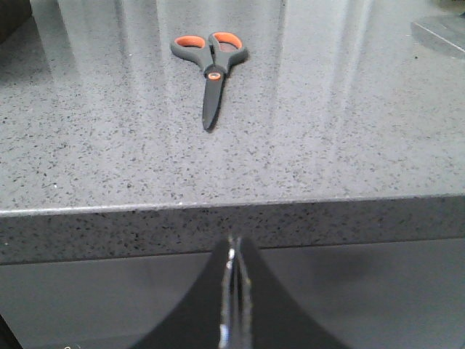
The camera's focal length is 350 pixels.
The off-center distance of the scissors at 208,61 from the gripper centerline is 0.022 m left.
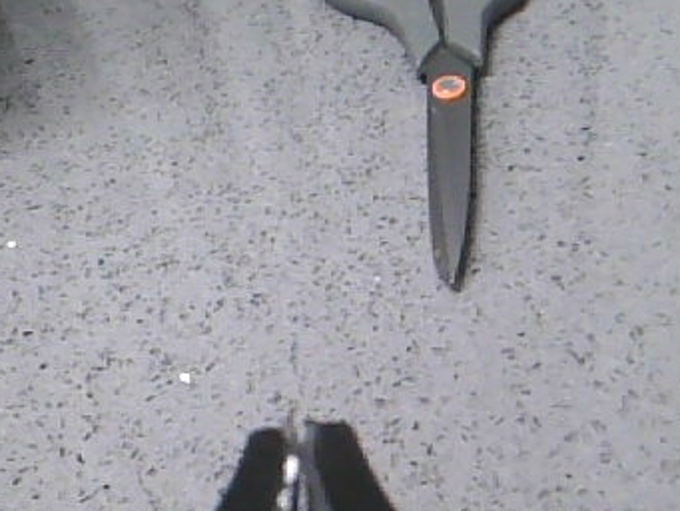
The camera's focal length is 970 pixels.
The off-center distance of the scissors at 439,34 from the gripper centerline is 0.052 m right.
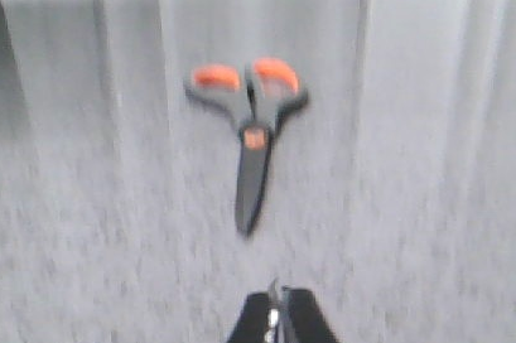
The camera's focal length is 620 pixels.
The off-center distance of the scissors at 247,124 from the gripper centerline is 0.015 m left.
